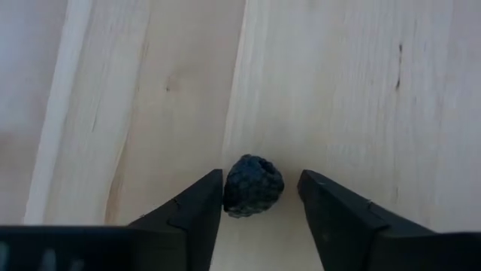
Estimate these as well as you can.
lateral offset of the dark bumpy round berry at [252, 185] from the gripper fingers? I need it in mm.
left: 6

